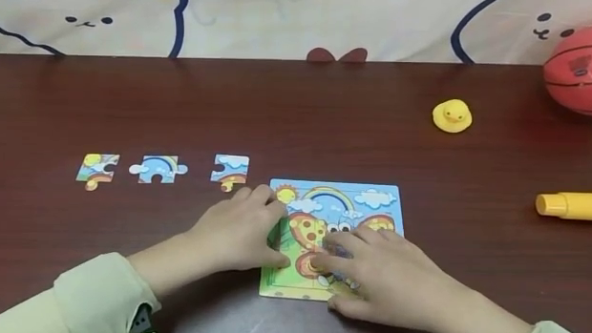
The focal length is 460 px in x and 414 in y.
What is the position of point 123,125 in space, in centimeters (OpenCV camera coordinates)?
(-22.6, -6.0, 58.2)

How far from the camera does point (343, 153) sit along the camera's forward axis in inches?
22.29

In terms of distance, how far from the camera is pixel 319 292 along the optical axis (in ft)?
1.51

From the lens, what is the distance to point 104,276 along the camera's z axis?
13.39 inches

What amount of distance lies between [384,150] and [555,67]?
242mm

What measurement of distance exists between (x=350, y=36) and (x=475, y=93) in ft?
0.62

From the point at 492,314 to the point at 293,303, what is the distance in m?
0.18

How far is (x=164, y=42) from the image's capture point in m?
0.62

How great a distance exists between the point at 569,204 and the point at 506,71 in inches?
9.44

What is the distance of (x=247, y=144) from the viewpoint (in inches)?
22.41

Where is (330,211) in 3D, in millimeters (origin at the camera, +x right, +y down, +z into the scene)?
(38, 55, 514)

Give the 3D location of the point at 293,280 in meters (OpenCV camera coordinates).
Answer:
(-0.003, 0.126, 0.466)

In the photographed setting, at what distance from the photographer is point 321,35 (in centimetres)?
63.2

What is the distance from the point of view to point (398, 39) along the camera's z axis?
630 mm

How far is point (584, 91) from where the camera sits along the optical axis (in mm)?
552

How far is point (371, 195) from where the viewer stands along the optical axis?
529mm
